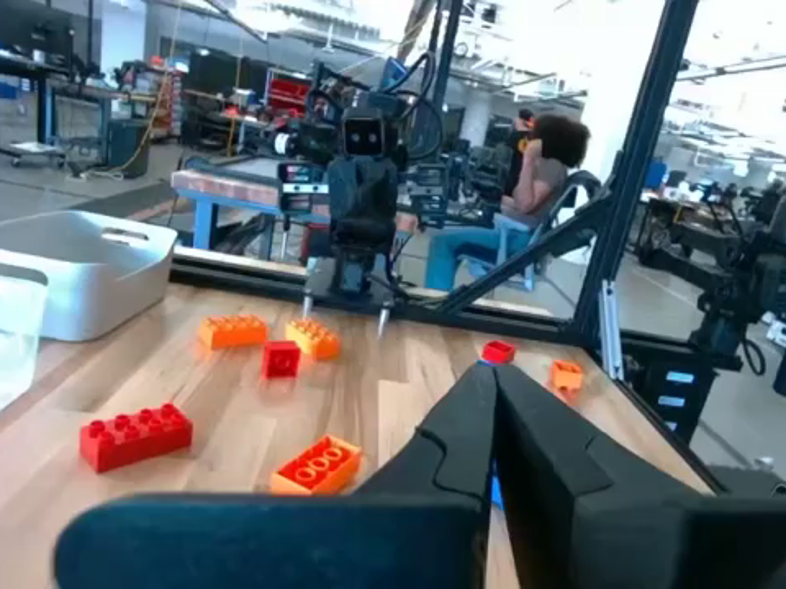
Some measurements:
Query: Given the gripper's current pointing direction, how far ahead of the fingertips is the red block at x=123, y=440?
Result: The red block at x=123, y=440 is 20.9 cm ahead.
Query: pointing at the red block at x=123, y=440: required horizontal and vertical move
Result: Shift it 23.7 cm to the left and 15.9 cm down.
